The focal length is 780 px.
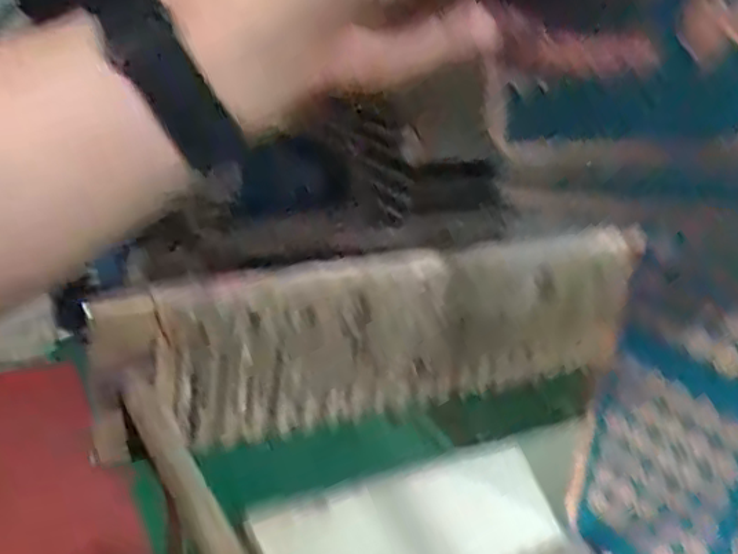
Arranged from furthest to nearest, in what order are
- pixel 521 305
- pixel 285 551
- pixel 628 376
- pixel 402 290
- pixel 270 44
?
pixel 285 551
pixel 628 376
pixel 521 305
pixel 402 290
pixel 270 44

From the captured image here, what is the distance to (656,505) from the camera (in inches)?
18.98

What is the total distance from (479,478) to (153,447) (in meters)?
0.354

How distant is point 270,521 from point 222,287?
24.8 cm

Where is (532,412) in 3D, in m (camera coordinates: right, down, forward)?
(0.140, 0.116, 0.664)

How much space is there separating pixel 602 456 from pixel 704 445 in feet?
0.265

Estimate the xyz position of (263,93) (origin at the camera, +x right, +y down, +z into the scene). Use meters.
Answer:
(-0.045, -0.079, 0.336)

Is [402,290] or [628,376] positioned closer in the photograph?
[402,290]

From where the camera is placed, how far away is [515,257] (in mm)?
428

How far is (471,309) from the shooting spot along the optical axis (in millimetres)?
418

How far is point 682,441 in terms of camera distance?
1.503 ft

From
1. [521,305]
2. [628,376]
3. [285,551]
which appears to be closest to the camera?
[521,305]

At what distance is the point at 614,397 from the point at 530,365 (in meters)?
0.075

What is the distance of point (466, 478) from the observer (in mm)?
599

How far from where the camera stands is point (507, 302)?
0.431 m

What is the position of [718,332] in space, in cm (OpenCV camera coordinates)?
(19.3, 3.1, 42.6)

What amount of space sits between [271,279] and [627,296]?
23.4 centimetres

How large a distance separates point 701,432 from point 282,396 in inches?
9.64

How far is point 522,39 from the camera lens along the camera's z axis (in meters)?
0.342

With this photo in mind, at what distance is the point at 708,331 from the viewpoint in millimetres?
430

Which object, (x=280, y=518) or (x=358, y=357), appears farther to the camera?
(x=280, y=518)

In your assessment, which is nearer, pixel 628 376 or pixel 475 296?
pixel 475 296

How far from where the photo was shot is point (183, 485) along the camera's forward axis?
28.5cm
